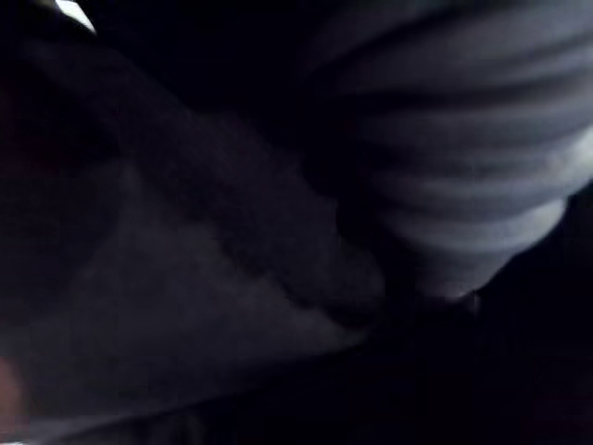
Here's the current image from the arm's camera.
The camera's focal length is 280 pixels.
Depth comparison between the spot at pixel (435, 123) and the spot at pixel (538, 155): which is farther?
spot at pixel (538, 155)
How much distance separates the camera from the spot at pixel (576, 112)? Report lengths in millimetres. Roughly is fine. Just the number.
69
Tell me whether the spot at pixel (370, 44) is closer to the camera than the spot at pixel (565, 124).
Yes.
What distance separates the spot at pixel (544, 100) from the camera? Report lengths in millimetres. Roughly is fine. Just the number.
67
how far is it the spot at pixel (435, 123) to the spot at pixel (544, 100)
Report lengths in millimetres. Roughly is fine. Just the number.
36
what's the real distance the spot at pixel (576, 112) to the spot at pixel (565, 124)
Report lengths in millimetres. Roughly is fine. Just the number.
3
